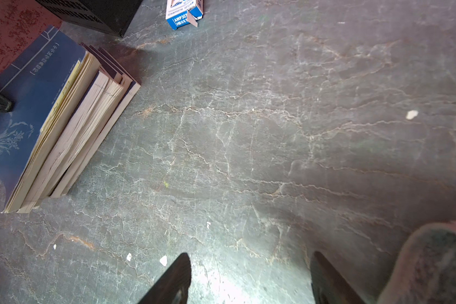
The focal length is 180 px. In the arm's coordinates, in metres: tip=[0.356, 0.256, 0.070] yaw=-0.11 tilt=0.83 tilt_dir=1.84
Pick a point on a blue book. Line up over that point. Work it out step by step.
Blue book: pixel (32, 82)
Going straight down, the gripper lands at: (276, 249)
Gap right in the image ≈ -0.223 m
Gap up in the image ≈ 0.143 m
Image right, in the arm's axes = (cos(yaw), sin(yaw)) = (cos(-0.11), sin(-0.11)) = (0.994, -0.110)
Image up, in the arm's axes = (-sin(yaw), cos(yaw)) = (0.110, 0.994)
Move = gap right × image right + gap up × image up = -0.223 × (0.994, -0.110) + 0.143 × (0.110, 0.994) = (-0.206, 0.167) m
Target = tip + move = (0.356, 0.256) + (-0.206, 0.167) = (0.150, 0.423) m
Length of the move = √((-0.206)² + 0.167²) = 0.265 m
Lined up before moving (within 0.02 m)? 0.265 ≥ 0.02, so no
